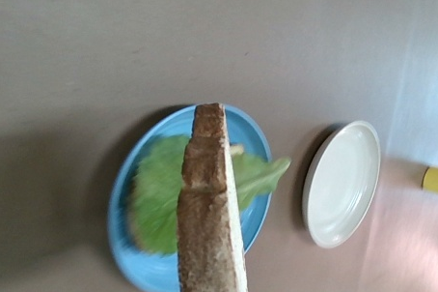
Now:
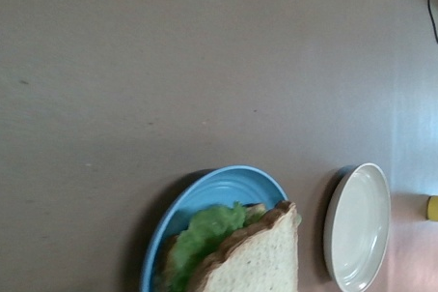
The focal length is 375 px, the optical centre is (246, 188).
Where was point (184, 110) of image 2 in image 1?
[171, 43]
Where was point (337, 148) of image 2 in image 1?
[331, 103]
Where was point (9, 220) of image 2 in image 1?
out of view
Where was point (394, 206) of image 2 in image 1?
[386, 169]
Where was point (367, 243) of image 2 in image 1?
[350, 200]
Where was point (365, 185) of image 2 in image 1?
[355, 143]
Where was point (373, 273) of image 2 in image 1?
[351, 229]
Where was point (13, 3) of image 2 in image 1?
out of view
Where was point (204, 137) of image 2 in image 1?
[189, 73]
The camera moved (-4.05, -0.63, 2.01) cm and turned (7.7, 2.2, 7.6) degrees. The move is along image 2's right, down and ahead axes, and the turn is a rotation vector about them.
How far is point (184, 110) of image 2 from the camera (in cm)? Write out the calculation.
In image 1: (171, 43)
Lens distortion: small
Without the rotation = (171, 43) rotated by (-7.7, -2.2, -7.6) degrees = (144, 109)
Parallax in x = 144 - 184 = -40 px
Pixels from centre = 144 - 246 = -102 px
Depth = (focal length * move right - pixels from centre * move ahead) / parallax = (375 * (-4.05) - (-102) * 2.01) / (-40) = (-1518.75 - (-205.02)) / (-40) = -1313.73 / (-40) = 32.8 cm
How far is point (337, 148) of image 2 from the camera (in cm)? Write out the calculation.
In image 1: (331, 103)
Lens distortion: small
Without the rotation = (331, 103) rotated by (-7.7, -2.2, -7.6) degrees = (306, 146)
Parallax in x = 306 - 337 = -31 px
Pixels from centre = 306 - 246 = 60 px
Depth = (focal length * move right - pixels from centre * move ahead) / parallax = (375 * (-4.05) - 60 * 2.01) / (-31) = (-1518.75 - 120.6) / (-31) = -1639.35 / (-31) = 52.9 cm
